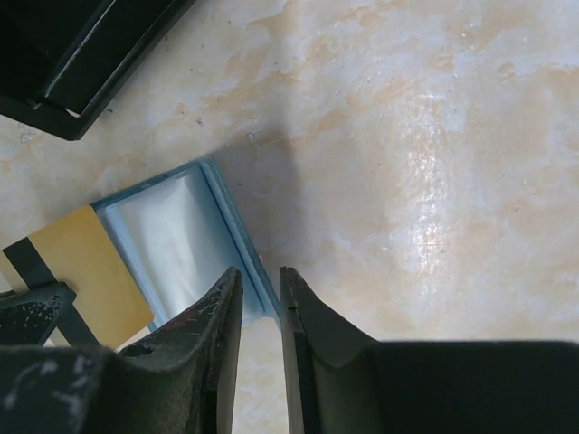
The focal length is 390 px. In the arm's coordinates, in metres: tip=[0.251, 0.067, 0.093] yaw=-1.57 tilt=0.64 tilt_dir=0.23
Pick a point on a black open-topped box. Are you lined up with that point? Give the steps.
Black open-topped box: pixel (36, 58)
Going straight down, the gripper lands at: (287, 220)
Gap right in the image: about -0.126 m
Gap up in the image: about 0.087 m
Image right, in the arm's axes = (cos(yaw), sin(yaw)) = (cos(-1.57), sin(-1.57)) = (0.001, -1.000)
Image up, in the arm's axes = (-sin(yaw), cos(yaw)) = (1.000, 0.001)
Move = gap right * image right + gap up * image up = -0.126 * (0.001, -1.000) + 0.087 * (1.000, 0.001) = (0.087, 0.126) m
Target = tip + move = (0.251, 0.067) + (0.087, 0.126) = (0.338, 0.193) m
Distance to move = sqrt(0.087^2 + 0.126^2) = 0.153 m
Lined up (within 0.02 m)? 0.153 >= 0.02, so no
